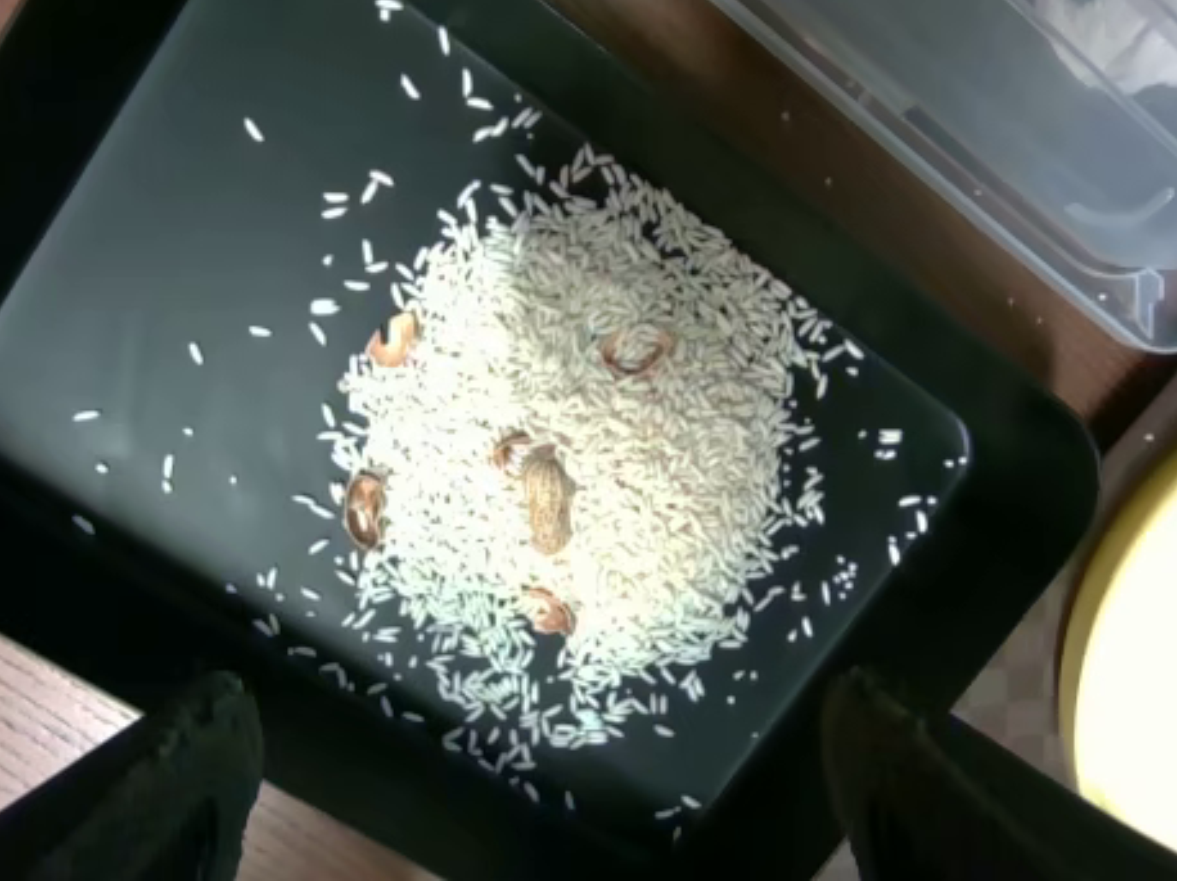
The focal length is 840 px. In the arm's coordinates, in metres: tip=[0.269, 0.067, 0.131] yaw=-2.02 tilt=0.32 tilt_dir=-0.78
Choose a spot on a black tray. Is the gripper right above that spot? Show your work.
Black tray: at (160, 255)
Spot straight below the gripper: (481, 466)
Error right in the image ≈ -0.081 m
Error up in the image ≈ 0.056 m
Image right, in the arm's axes = (cos(yaw), sin(yaw)) = (cos(-2.02), sin(-2.02)) = (-0.434, -0.901)
Image up, in the arm's axes = (-sin(yaw), cos(yaw)) = (0.901, -0.434)
Move = error right * image right + error up * image up = -0.081 * (-0.434, -0.901) + 0.056 * (0.901, -0.434) = (0.086, 0.049) m
Target = tip + move = (0.269, 0.067) + (0.086, 0.049) = (0.355, 0.116) m
Length of the move = sqrt(0.086^2 + 0.049^2) = 0.099 m
Lined up (within 0.02 m)? 0.099 >= 0.02, so no
